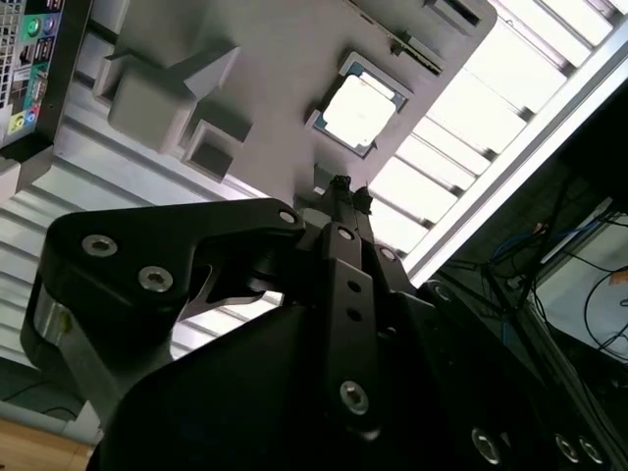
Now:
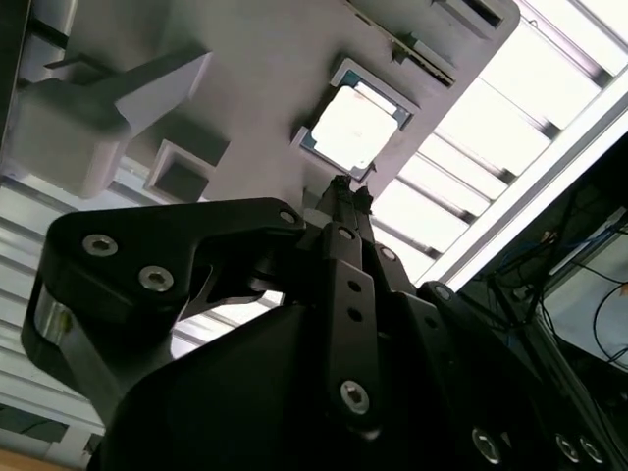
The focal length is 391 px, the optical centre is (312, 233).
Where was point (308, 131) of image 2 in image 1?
[320, 114]
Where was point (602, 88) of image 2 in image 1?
[568, 77]
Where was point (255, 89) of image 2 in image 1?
[275, 78]
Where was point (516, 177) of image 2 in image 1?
[497, 155]
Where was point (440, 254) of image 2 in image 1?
[432, 224]
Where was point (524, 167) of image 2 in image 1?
[504, 146]
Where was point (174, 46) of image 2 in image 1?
[207, 42]
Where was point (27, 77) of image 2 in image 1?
[80, 68]
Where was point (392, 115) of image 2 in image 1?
[391, 100]
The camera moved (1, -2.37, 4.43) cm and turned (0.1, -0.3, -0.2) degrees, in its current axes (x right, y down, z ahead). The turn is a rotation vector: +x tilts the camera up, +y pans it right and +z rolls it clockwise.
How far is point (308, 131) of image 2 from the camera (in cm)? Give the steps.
Same point in image 1: (320, 114)
Lens distortion: small
Without the rotation = (320, 114) rotated by (-0.1, 0.3, 0.2) degrees = (322, 115)
Parallax in y = 115 - 131 = -16 px
Pixels from centre = 115 - 233 = -118 px
Depth = (focal length * move down - pixels from centre * move ahead) / parallax = (391 * (-2.37) - (-118) * 4.43) / (-16) = (-926.67 - (-522.74)) / (-16) = -403.93 / (-16) = 25.2 cm
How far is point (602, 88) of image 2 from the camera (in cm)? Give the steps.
Same point in image 1: (568, 77)
Lens distortion: small
Without the rotation = (568, 77) rotated by (-0.1, 0.3, 0.2) degrees = (571, 78)
Parallax in x = 571 - 602 = -31 px
Pixels from centre = 571 - 312 = 259 px
Depth = (focal length * move right - pixels from centre * move ahead) / parallax = (391 * 1 - 259 * 4.43) / (-31) = (391 - 1147.37) / (-31) = -756.37 / (-31) = 24.4 cm
